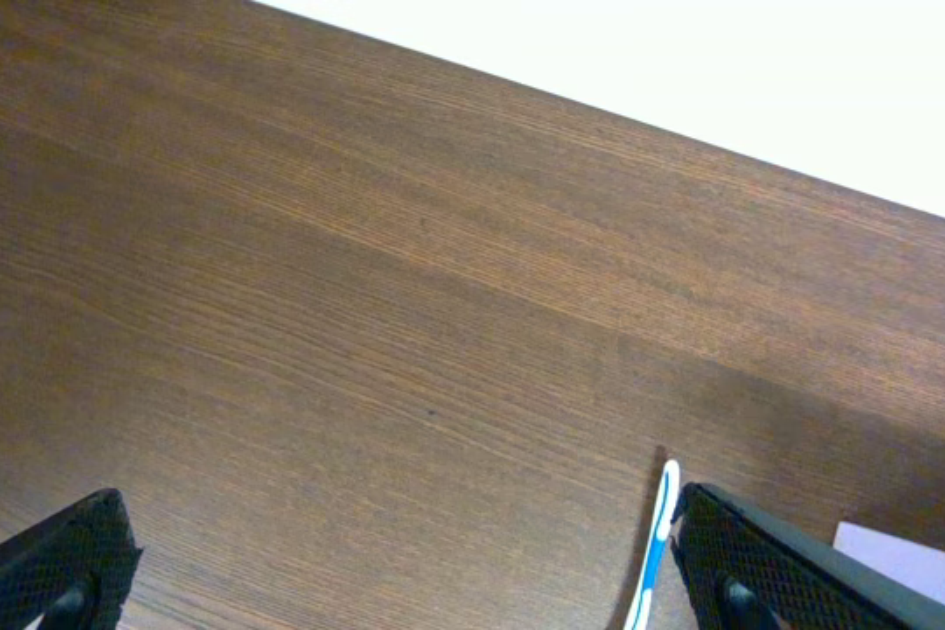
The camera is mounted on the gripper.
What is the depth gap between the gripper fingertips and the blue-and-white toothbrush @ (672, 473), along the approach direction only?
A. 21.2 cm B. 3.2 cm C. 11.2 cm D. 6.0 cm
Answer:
A
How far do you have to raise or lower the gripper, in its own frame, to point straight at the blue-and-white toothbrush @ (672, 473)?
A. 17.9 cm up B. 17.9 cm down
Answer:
B
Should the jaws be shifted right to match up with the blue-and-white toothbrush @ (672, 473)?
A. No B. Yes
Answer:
B
